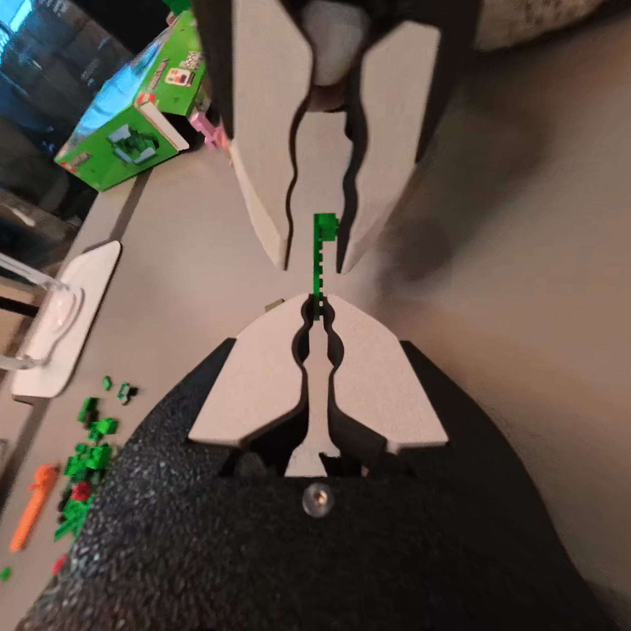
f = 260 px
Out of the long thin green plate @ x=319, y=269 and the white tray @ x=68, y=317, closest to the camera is the long thin green plate.
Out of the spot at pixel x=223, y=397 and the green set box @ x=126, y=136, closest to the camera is the spot at pixel x=223, y=397.
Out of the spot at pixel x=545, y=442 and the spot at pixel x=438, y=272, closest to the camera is the spot at pixel x=545, y=442.
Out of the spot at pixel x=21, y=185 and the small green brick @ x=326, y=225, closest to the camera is the small green brick @ x=326, y=225.
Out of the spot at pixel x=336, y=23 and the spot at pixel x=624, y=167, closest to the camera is the spot at pixel x=336, y=23.
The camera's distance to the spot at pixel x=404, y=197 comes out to 0.191 m.
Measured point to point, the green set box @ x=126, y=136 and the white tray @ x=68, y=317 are 0.280 m apart.
